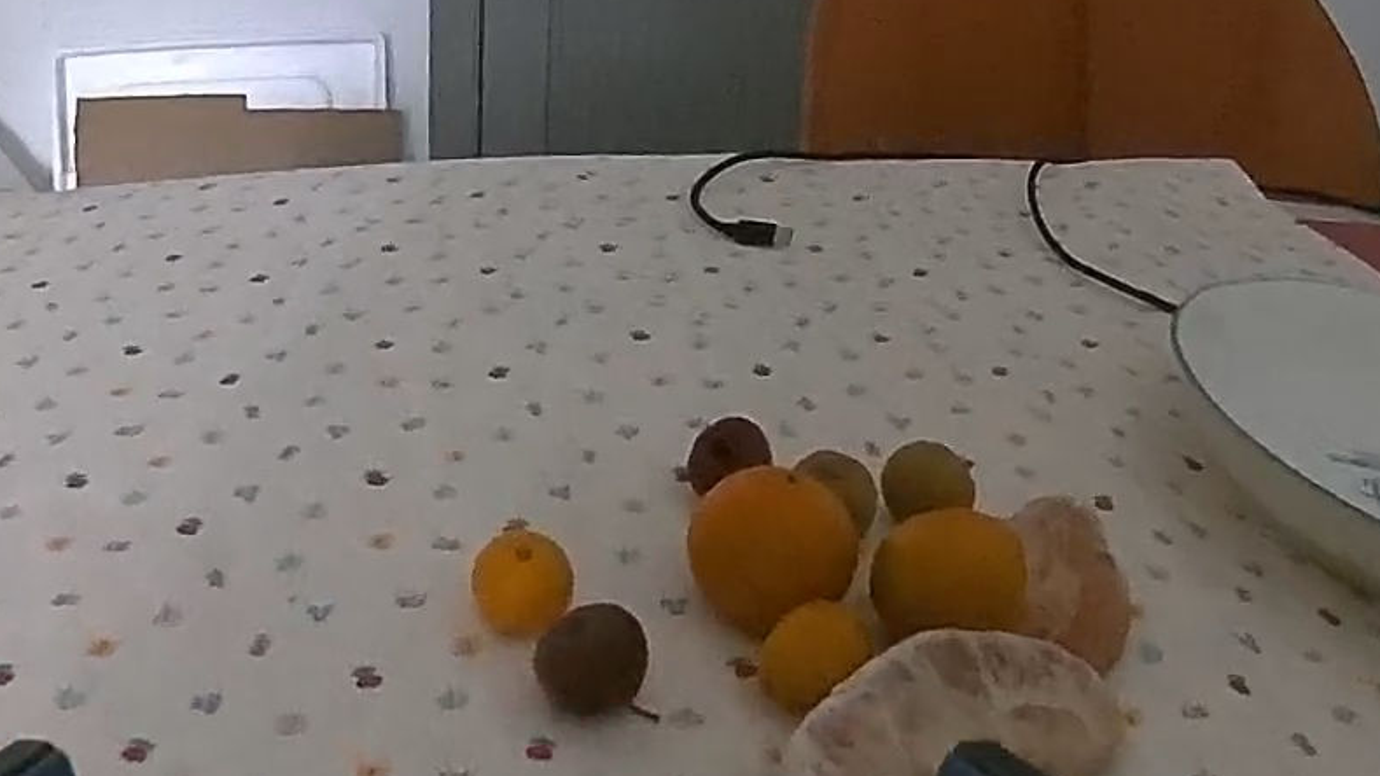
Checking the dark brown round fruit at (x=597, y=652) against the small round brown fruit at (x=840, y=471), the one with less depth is the dark brown round fruit.
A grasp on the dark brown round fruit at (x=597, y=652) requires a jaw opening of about 2.5cm.
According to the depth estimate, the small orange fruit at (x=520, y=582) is 30.8cm from the camera.
